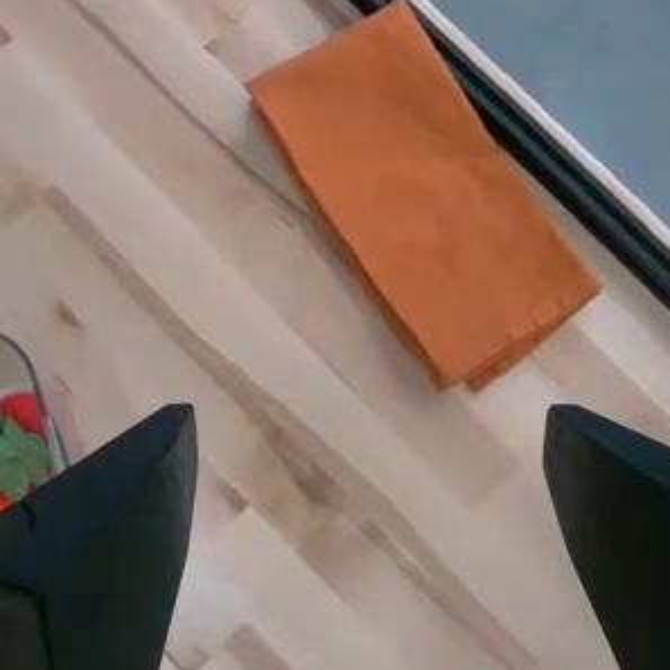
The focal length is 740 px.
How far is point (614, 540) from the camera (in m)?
0.088
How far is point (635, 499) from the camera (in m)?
0.083
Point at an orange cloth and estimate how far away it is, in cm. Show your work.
Pixel: (477, 278)
Edges: (320, 47), (529, 350)
Span in the image = √((529 − 320)² + (350 − 47)²) = 368 px
Real span ≈ 22.8 cm
Depth = focal length × real span ÷ span in the image = 740 × 22.8 ÷ 368 = 45.8 cm
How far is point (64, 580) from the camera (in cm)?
6.0
